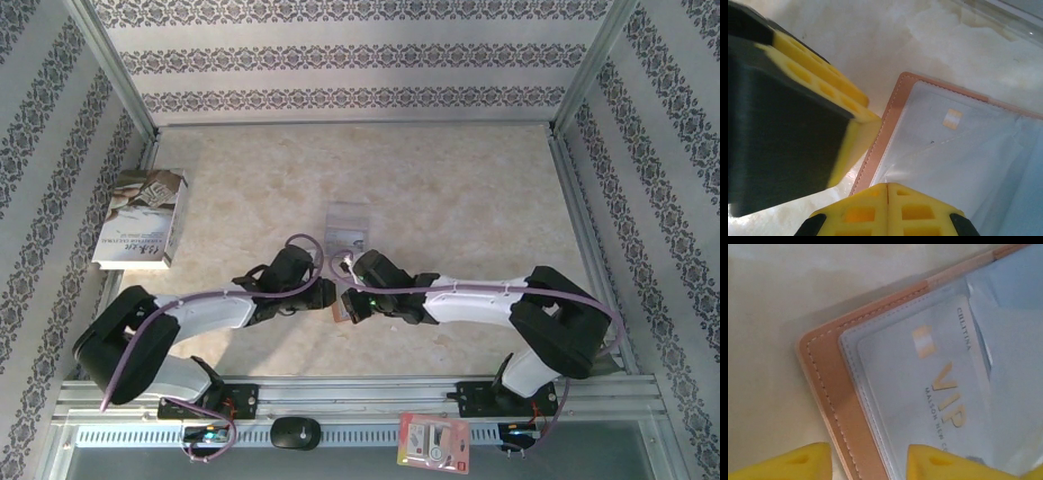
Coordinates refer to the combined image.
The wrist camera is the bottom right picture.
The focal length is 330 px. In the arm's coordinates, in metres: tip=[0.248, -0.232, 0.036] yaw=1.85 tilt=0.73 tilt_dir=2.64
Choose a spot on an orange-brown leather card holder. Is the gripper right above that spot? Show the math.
Orange-brown leather card holder: at (839, 413)
Spot straight below the gripper: (839, 444)
Error right in the image: about 0.000 m
Error up in the image: about 0.010 m
Image right, in the arm's axes = (cos(yaw), sin(yaw)) = (cos(1.85), sin(1.85)) = (-0.276, 0.961)
Image up, in the arm's axes = (-sin(yaw), cos(yaw)) = (-0.961, -0.276)
Move = error right * image right + error up * image up = 0.000 * (-0.276, 0.961) + 0.010 * (-0.961, -0.276) = (-0.010, -0.003) m
Goal = tip + move = (0.248, -0.232) + (-0.010, -0.003) = (0.238, -0.235) m
Distance to move = sqrt((-0.010)^2 + (-0.003)^2) = 0.010 m
Lined up (within 0.02 m)? 0.010 < 0.02, so yes
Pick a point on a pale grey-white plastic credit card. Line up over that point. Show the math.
Pale grey-white plastic credit card: at (930, 380)
Spot straight below the gripper: (839, 444)
Error right in the image: about 0.036 m
Error up in the image: about 0.021 m
Image right, in the arm's axes = (cos(yaw), sin(yaw)) = (cos(1.85), sin(1.85)) = (-0.276, 0.961)
Image up, in the arm's axes = (-sin(yaw), cos(yaw)) = (-0.961, -0.276)
Move = error right * image right + error up * image up = 0.036 * (-0.276, 0.961) + 0.021 * (-0.961, -0.276) = (-0.030, 0.029) m
Goal = tip + move = (0.248, -0.232) + (-0.030, 0.029) = (0.218, -0.203) m
Distance to move = sqrt((-0.030)^2 + 0.029^2) = 0.042 m
Lined up before the move (within 0.02 m)? 0.042 >= 0.02, so no
